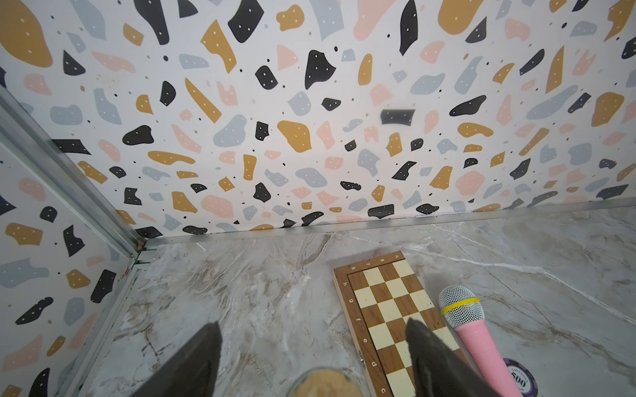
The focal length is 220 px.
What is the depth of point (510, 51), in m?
0.296
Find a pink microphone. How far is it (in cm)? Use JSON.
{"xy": [462, 310], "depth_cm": 29.2}
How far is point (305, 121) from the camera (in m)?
0.340
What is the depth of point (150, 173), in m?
0.377
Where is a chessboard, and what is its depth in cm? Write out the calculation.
Position in the image: (383, 296)
Opposite edges: (353, 339), (437, 310)
Size in the image = sqrt((437 - 353)**2 + (339 - 310)**2) = 89 px
Physical size ~ 12.2 cm
Depth = focal length * physical size / size in the image = 220 * 12.2 / 89 = 30.2 cm
